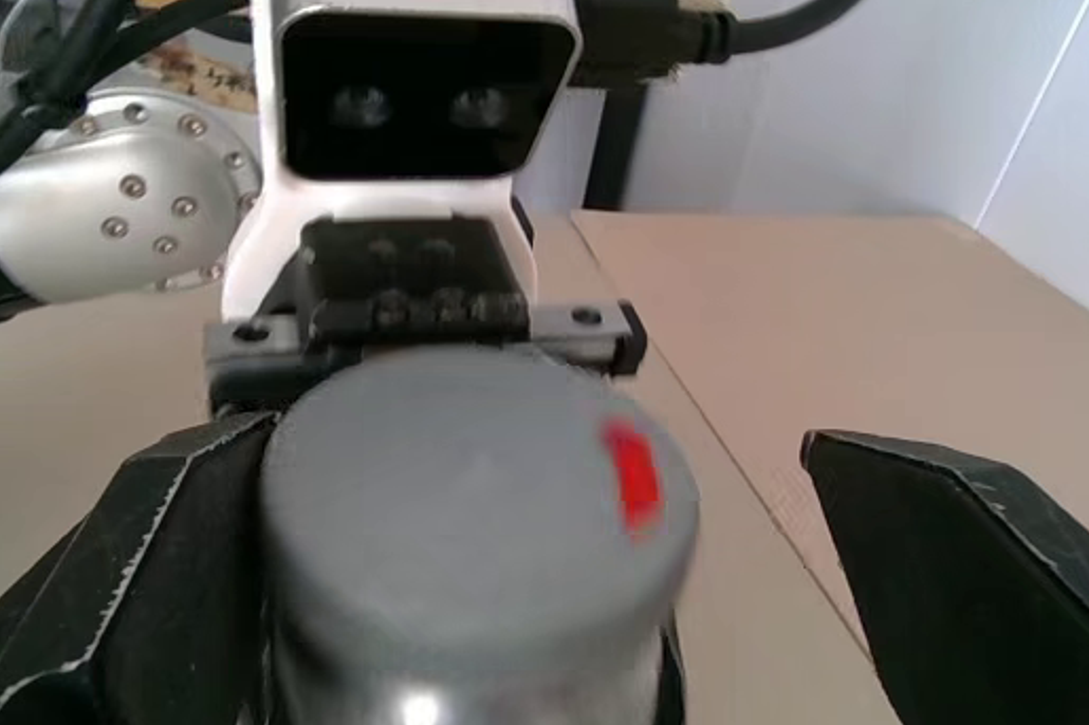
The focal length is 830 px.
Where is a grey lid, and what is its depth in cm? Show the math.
Pixel: (453, 540)
Edge pixels: (266, 522), (697, 501)
Size in the image = sqrt((697 - 266)^2 + (522 - 501)^2) = 432 px
Real size ≈ 4.6 cm
Depth = focal length * real size / size in the image = 830 * 4.6 / 432 = 8.8 cm
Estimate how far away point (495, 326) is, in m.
0.136
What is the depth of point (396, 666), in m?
0.076
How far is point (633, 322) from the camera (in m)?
0.153
